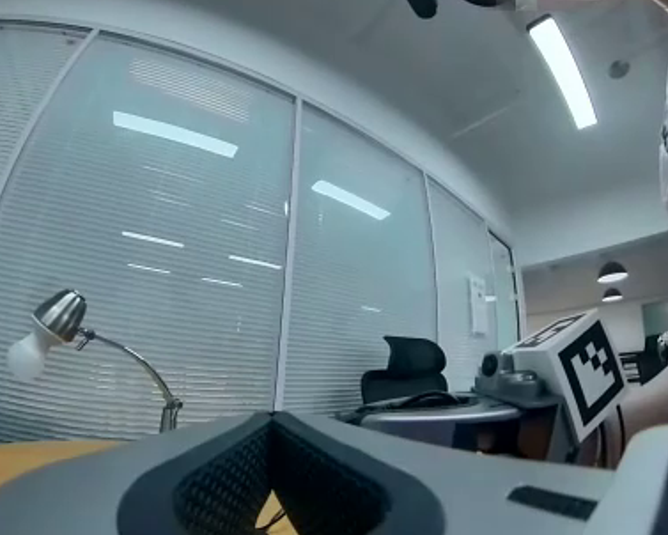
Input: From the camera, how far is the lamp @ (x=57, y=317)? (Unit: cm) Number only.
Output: 19.6
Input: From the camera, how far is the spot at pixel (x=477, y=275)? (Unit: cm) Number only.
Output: 230.3
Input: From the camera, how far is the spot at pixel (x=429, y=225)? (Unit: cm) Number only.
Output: 190.0
